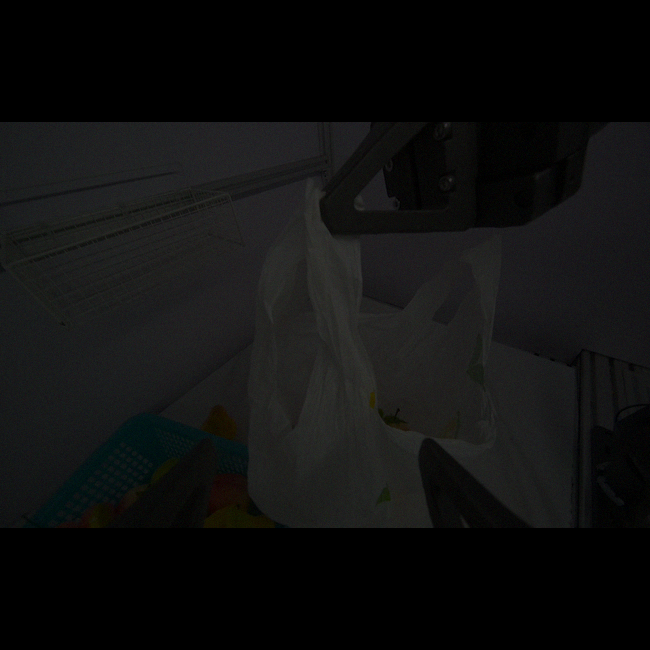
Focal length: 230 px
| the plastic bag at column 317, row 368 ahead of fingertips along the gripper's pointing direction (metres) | 0.042 |
